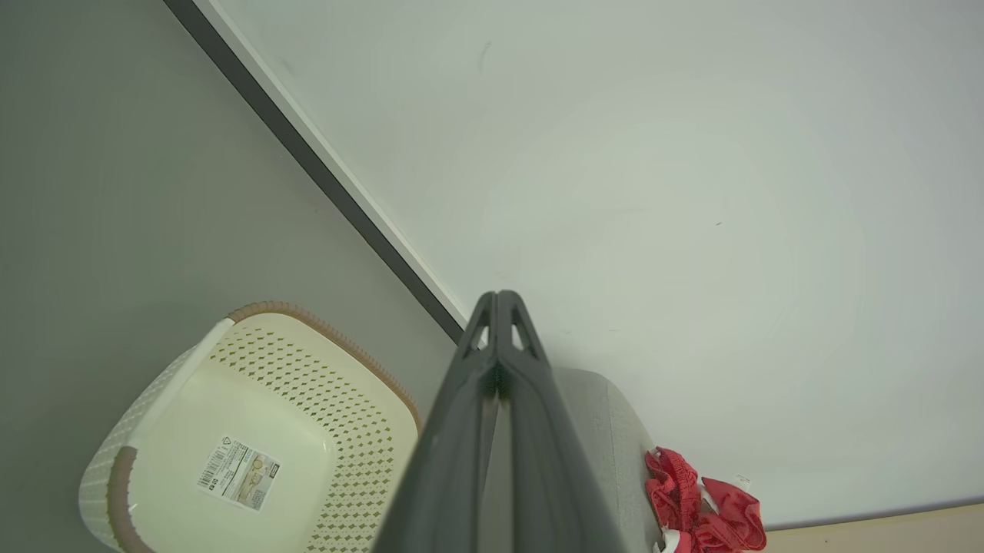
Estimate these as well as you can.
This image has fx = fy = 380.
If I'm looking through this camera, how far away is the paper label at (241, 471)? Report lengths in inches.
Close to 16.6 inches.
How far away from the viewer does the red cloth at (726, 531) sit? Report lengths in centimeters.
Close to 53.9 centimeters.
